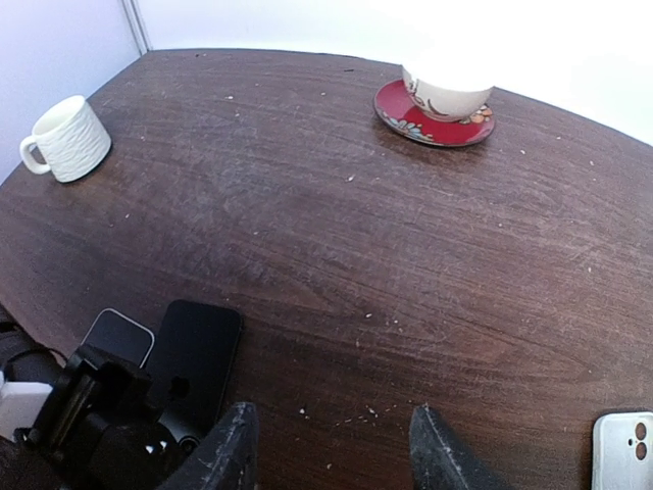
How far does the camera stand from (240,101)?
1.506ft

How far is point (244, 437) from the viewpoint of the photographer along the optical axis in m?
0.076

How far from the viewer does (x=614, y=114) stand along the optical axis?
427 millimetres

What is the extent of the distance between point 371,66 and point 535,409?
51.5 centimetres

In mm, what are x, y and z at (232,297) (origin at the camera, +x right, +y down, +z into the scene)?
(-84, 46, 281)

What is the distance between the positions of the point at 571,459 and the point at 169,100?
0.664m

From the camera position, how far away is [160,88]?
516mm

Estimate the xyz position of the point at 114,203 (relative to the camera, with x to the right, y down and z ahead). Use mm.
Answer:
(-257, -46, 354)

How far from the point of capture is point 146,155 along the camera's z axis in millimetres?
401

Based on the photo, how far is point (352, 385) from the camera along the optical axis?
23.6cm

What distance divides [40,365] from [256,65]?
55.0cm

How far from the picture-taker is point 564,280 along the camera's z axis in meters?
0.274

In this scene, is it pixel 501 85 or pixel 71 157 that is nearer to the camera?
pixel 71 157

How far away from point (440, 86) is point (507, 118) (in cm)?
15.1

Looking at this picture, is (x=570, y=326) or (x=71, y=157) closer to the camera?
(x=570, y=326)

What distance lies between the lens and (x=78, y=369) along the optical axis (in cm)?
9.9

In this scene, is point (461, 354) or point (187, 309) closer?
point (461, 354)

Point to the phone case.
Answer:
[622,450]
